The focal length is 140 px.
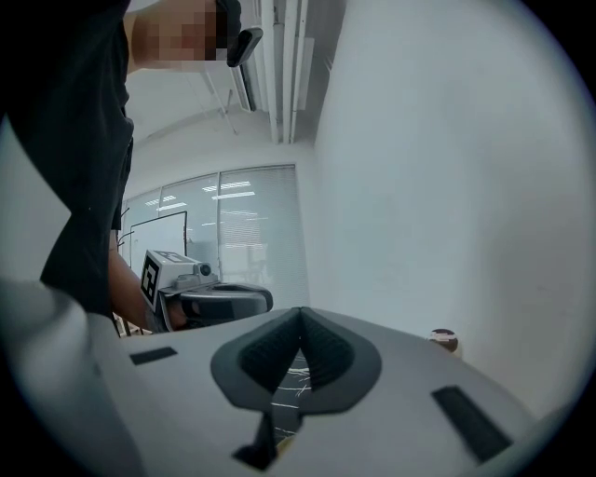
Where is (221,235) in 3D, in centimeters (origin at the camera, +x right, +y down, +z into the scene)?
(-102.9, -3.3, 167.8)

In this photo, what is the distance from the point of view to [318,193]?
1822 mm

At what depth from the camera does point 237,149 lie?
1.80 meters

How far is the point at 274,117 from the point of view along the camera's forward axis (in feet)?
4.84

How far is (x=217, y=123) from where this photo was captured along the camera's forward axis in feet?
5.88

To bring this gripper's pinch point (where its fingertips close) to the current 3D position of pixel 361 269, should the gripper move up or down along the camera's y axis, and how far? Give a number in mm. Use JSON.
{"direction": "down", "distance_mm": 157}

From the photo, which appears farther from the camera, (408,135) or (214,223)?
(214,223)

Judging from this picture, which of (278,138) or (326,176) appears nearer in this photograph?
(326,176)

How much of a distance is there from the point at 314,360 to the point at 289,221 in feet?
5.67

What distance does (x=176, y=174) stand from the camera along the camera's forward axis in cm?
167.0

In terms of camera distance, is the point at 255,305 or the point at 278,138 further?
the point at 278,138

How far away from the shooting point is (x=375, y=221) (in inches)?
26.82

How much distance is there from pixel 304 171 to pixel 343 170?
37.96 inches

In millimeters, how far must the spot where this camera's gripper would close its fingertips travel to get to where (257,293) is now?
47

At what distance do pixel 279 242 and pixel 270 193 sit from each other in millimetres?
669

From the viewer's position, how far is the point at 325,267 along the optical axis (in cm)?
172.4

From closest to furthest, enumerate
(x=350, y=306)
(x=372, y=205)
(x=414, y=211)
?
(x=414, y=211) < (x=372, y=205) < (x=350, y=306)

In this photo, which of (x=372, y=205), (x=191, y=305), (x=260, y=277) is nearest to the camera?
(x=191, y=305)

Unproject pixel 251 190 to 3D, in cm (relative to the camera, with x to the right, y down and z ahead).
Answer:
(-65.2, -63.5, 177.3)

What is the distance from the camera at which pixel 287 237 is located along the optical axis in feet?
5.75

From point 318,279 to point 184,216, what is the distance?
67.79 inches

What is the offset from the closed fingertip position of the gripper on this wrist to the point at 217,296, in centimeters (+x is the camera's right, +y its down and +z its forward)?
(-7.7, 0.6, 1.7)

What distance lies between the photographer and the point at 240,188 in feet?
5.78

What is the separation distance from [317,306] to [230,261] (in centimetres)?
123.3

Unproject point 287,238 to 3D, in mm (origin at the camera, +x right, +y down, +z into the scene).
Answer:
(-166, 15, 1751)

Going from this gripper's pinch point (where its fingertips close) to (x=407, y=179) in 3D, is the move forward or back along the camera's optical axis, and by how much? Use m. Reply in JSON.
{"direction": "forward", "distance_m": 0.322}

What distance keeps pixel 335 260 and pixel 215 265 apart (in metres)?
1.47
